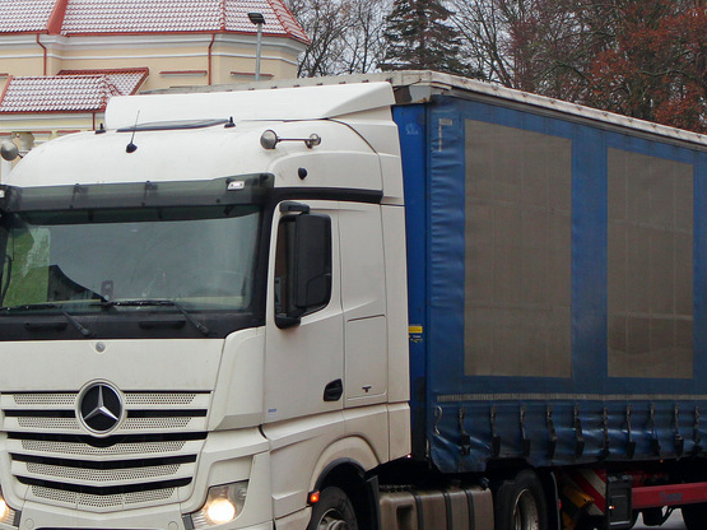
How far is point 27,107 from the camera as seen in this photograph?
63465 mm

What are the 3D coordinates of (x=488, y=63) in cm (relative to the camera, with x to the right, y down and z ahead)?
(533, -798, 6507)

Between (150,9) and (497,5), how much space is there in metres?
15.2

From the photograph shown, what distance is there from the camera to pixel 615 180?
47.1 ft

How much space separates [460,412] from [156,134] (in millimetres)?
3027

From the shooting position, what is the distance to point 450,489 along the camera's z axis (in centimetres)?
1212

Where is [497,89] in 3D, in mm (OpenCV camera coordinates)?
(1095, -1332, 12536)

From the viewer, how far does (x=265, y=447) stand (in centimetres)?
1014

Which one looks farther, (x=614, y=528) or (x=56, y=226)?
(x=614, y=528)

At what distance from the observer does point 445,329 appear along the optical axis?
11.8 metres

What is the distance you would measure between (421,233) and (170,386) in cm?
254

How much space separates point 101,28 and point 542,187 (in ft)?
189

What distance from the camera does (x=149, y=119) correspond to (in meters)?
11.8

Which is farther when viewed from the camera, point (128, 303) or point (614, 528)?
point (614, 528)

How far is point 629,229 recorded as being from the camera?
14.5 meters

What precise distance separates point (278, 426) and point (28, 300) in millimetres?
1808

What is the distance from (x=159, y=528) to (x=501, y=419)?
336cm

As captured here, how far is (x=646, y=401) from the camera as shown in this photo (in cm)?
1463

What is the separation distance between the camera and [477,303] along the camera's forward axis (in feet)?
40.1

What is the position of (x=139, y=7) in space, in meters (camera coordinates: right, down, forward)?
(-9.01, -10.85, 68.99)
